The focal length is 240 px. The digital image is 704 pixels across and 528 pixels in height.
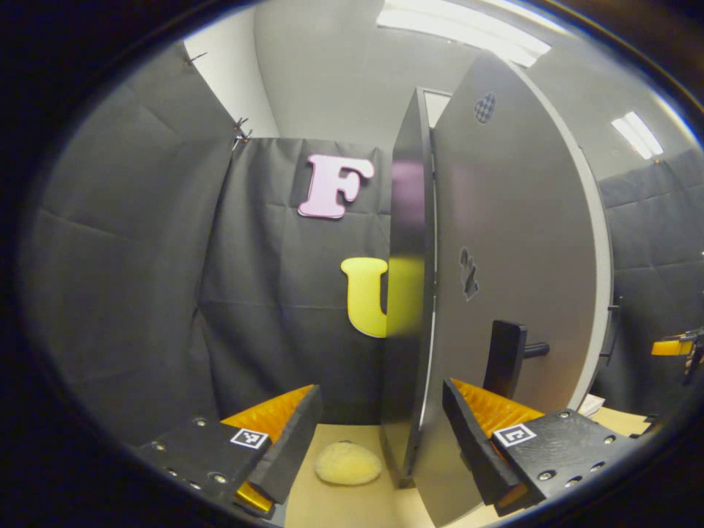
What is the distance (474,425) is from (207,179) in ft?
3.58

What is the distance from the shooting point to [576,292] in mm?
105

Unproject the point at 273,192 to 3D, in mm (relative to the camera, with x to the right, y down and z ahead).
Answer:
(-347, -352, 945)

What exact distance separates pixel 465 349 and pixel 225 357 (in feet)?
2.86

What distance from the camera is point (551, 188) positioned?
0.13 m

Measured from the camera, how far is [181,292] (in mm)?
640

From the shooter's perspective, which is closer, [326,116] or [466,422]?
[466,422]

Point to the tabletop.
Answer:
[350,505]

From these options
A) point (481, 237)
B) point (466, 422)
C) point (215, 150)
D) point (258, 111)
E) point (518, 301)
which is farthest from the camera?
point (258, 111)

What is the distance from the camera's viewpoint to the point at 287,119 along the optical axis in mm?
2149

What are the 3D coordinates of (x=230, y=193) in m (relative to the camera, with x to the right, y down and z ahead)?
(-0.547, -0.354, 0.902)

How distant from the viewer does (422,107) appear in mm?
393

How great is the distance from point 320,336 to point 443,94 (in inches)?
38.47

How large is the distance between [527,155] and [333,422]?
113.6 centimetres

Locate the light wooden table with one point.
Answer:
[321,505]

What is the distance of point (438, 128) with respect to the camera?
1.245 feet

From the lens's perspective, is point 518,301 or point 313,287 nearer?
point 518,301

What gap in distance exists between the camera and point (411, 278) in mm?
435

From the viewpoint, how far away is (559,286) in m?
0.12
